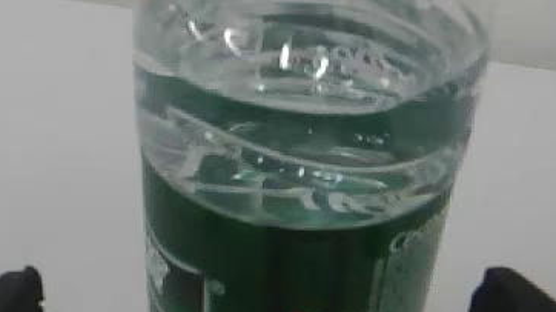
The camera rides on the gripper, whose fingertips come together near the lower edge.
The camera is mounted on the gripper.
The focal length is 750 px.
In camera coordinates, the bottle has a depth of 113 mm.
